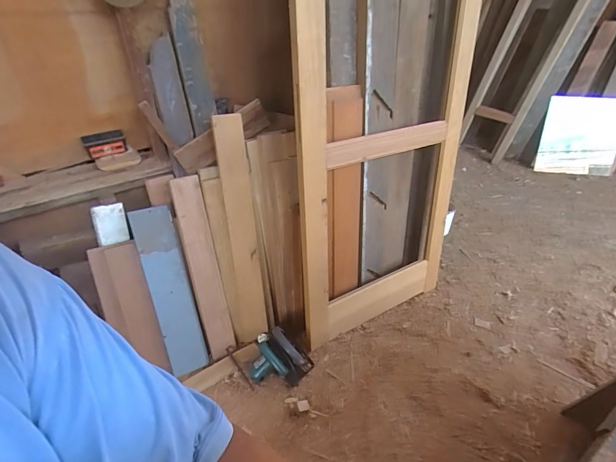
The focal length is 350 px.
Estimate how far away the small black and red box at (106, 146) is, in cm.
118.6
